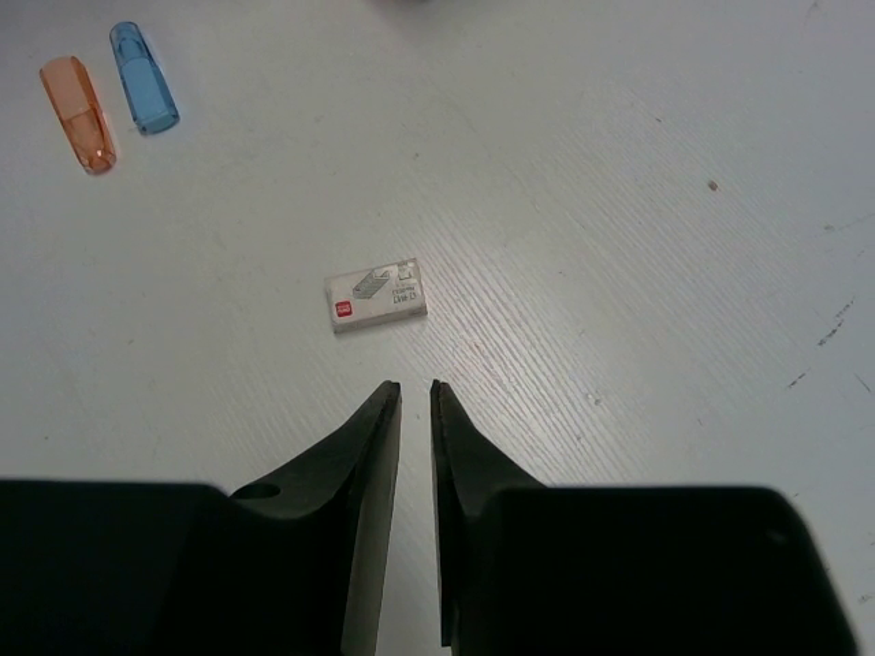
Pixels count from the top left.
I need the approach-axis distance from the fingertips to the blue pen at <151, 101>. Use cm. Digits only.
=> 24.9
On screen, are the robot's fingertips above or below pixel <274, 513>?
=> above
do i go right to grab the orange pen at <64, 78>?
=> no
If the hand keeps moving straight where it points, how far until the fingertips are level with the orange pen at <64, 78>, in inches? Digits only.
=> 10.5
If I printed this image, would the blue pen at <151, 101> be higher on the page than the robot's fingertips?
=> yes
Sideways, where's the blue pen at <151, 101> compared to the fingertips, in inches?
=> left 7.1
